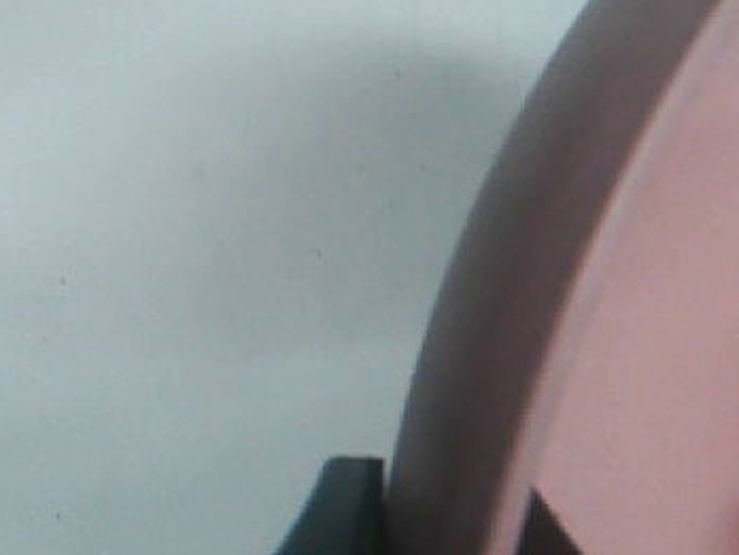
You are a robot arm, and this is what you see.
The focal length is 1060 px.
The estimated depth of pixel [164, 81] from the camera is 26.6 centimeters.
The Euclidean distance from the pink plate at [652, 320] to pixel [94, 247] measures 17.2 centimeters.
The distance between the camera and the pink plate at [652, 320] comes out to 12.8 centimeters.
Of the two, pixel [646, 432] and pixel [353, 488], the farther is pixel [646, 432].
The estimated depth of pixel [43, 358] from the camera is 26.5 centimeters.
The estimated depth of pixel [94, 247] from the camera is 26.6 centimeters.
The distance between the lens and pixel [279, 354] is 30.5 centimeters.
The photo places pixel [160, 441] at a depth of 28.9 centimeters.
